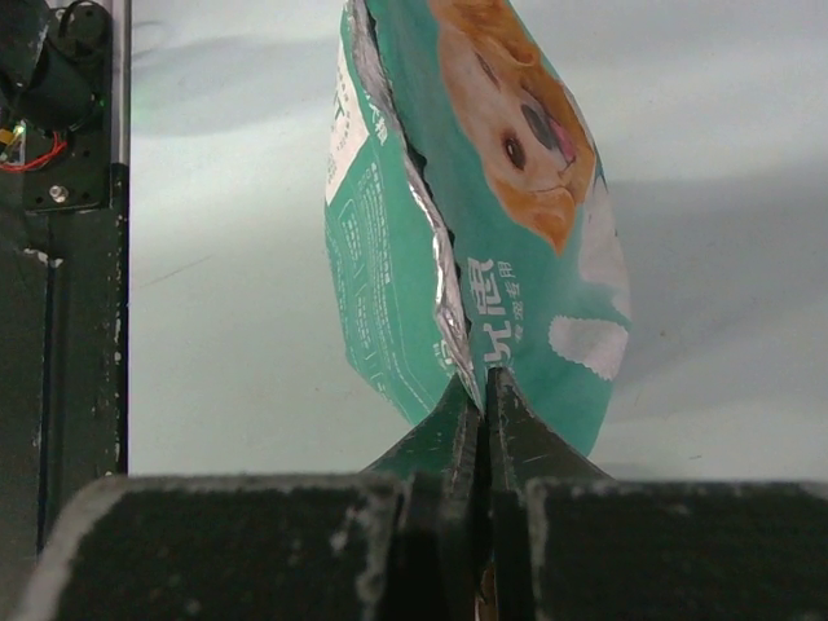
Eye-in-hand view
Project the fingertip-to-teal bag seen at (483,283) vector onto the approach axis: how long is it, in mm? 40
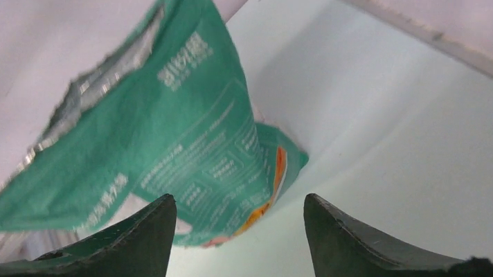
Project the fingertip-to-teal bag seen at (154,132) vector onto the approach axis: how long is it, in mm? 76
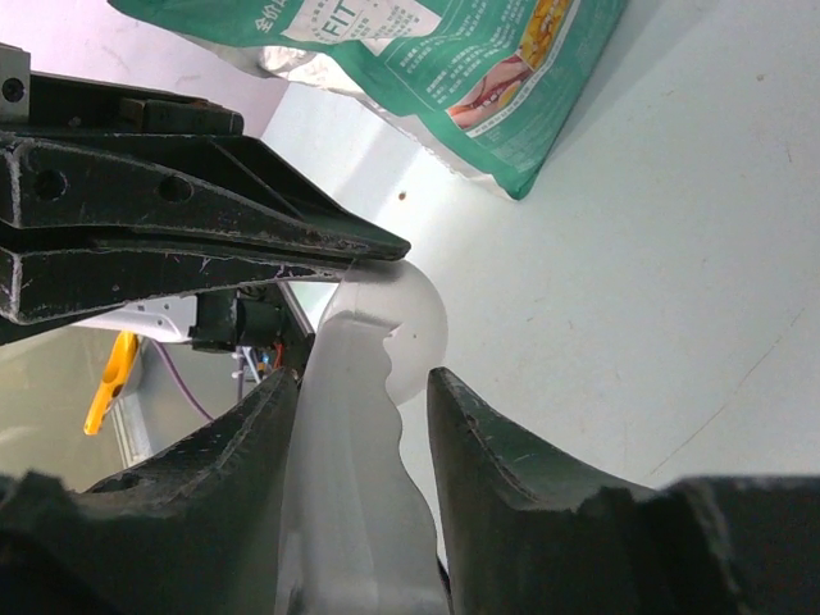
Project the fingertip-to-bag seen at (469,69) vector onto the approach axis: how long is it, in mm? 244
